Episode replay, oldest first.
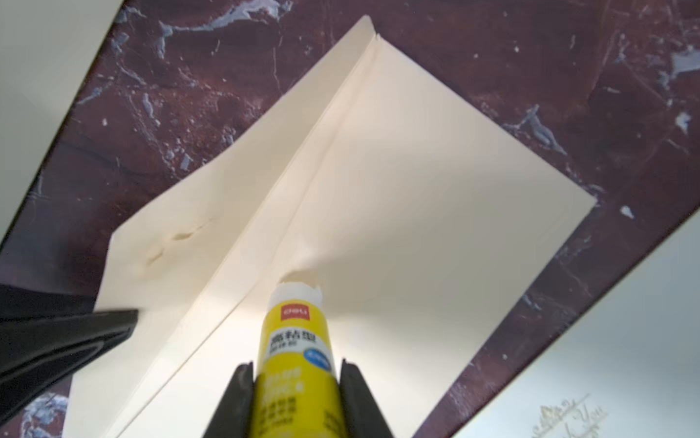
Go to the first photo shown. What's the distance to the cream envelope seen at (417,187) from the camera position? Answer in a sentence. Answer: The depth of the cream envelope seen at (417,187) is 15.1 cm.
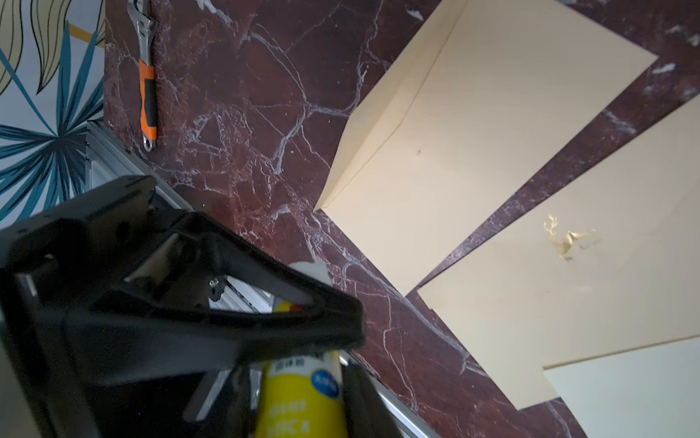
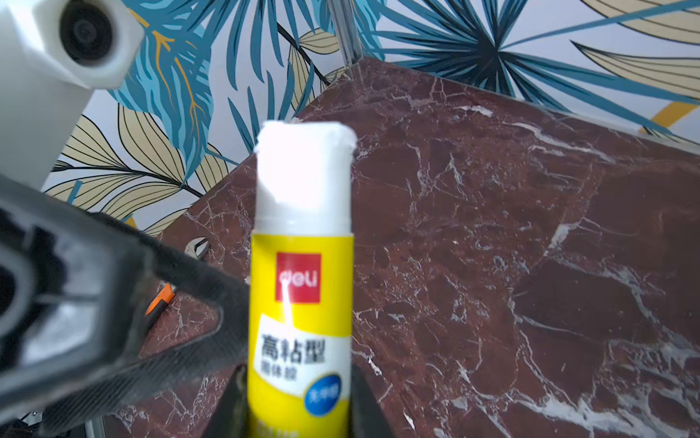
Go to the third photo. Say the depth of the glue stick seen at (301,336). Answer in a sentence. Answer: Along the camera's viewing axis, the glue stick seen at (301,336) is 7.2 cm out.
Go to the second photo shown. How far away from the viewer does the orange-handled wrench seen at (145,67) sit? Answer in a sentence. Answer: From where the picture was taken, the orange-handled wrench seen at (145,67) is about 39.5 cm away.
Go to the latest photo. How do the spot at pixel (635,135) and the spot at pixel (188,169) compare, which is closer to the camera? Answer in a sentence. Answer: Between the spot at pixel (188,169) and the spot at pixel (635,135), the nearer to the camera turns out to be the spot at pixel (635,135).
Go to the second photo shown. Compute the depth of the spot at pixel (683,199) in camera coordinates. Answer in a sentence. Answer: The picture puts the spot at pixel (683,199) at a depth of 21.6 cm.
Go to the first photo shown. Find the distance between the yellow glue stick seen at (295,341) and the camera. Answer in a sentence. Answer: In camera coordinates, the yellow glue stick seen at (295,341) has a depth of 10.1 cm.
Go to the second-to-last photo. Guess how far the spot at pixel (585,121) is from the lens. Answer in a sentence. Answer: The spot at pixel (585,121) has a depth from the camera of 22.5 cm.
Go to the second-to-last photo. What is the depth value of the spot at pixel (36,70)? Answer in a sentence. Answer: The range from the camera to the spot at pixel (36,70) is 42.9 cm.
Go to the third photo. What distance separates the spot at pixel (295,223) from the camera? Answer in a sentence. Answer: The spot at pixel (295,223) is at a depth of 7.1 cm.
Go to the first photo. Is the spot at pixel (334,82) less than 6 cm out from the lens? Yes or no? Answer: No.
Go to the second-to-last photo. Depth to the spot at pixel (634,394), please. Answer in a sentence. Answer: As far as I can tell, the spot at pixel (634,394) is 25.6 cm from the camera.
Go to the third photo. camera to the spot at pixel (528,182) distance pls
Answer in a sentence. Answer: Looking through the camera, the spot at pixel (528,182) is about 45.0 cm away.
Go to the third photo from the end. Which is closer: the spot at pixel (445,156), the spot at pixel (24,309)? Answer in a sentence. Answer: Of the spot at pixel (445,156) and the spot at pixel (24,309), the lower depth value goes to the spot at pixel (24,309).
